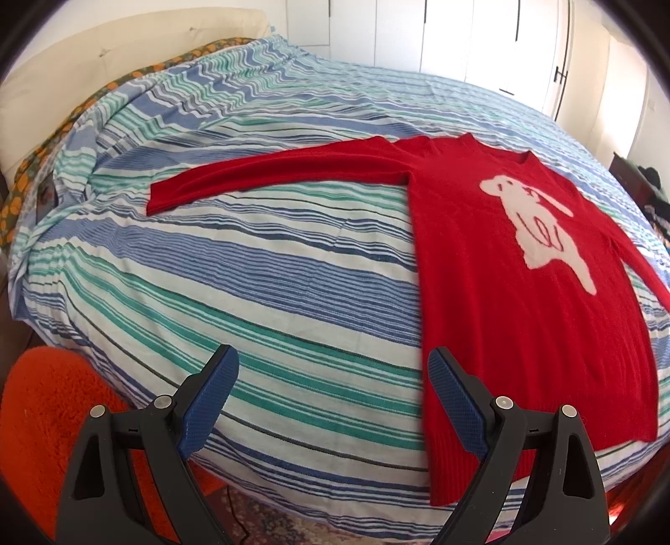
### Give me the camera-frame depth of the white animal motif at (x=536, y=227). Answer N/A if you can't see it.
I'd say 23.0cm.

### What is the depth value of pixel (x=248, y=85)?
Pixel (x=248, y=85) sits about 59.8cm away.

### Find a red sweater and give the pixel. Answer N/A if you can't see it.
(x=503, y=294)

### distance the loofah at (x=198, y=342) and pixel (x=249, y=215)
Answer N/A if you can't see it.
N/A

